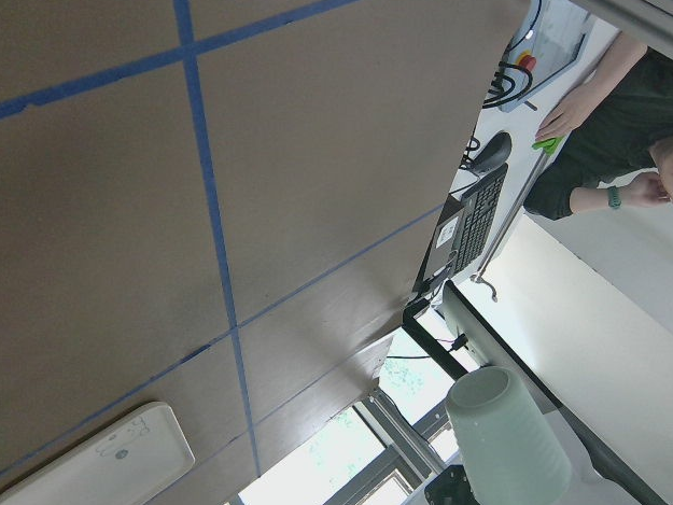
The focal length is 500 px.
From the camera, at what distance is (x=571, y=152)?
4.474 ft

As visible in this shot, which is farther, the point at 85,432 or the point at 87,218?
the point at 85,432

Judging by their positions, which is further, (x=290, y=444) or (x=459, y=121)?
(x=290, y=444)

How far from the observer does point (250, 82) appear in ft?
1.276

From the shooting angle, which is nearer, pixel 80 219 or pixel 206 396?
pixel 80 219

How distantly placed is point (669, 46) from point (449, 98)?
0.772ft

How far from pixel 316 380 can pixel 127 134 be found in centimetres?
57.4

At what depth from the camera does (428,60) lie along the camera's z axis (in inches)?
20.93

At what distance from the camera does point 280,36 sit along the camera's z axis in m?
0.385

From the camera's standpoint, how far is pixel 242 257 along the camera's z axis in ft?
1.638

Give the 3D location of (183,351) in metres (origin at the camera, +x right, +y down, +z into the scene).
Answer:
(-0.158, 0.103, 0.518)

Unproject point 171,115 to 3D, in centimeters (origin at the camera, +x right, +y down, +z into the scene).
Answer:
(-11.8, -9.8, 35.8)

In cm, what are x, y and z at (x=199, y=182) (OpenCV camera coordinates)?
(-11.1, -5.7, 40.8)

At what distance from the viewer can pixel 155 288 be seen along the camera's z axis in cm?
43.9

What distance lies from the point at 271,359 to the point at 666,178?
104.6cm

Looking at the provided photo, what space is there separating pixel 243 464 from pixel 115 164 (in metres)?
0.612

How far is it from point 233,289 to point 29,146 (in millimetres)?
251

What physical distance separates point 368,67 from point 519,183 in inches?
35.49

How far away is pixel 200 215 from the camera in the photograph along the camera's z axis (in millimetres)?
429

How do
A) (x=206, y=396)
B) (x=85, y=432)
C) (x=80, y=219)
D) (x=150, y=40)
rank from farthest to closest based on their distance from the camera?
(x=206, y=396)
(x=85, y=432)
(x=80, y=219)
(x=150, y=40)

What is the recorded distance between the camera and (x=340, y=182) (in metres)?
0.547

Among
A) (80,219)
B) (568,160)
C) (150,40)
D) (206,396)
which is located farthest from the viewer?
(568,160)

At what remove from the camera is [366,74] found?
47.9cm
